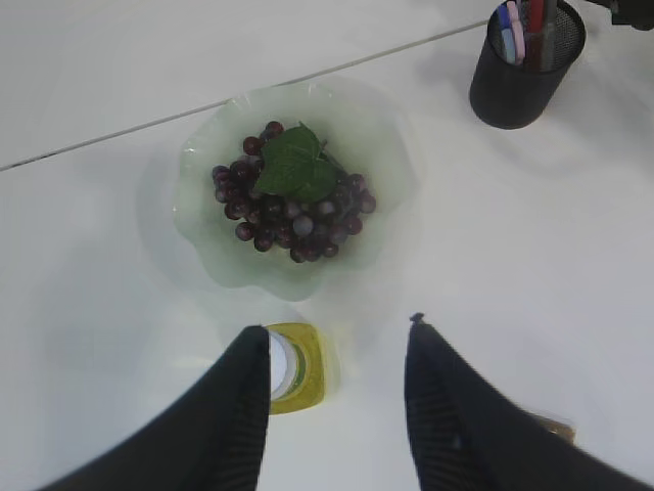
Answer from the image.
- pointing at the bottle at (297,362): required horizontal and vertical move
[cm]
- 2 centimetres to the left and 11 centimetres down in the tool frame.
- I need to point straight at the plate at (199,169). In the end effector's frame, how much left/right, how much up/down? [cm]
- To line the gripper up with the plate at (199,169) in its own frame, it should move 13 centimetres to the left and 5 centimetres down.
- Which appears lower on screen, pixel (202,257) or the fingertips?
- The fingertips are lower in the picture.
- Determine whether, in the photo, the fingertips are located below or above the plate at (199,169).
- The fingertips appear below the plate at (199,169) in the photo.
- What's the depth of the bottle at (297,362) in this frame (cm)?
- Maybe 30 centimetres.
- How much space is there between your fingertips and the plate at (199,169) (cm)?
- 42 centimetres.
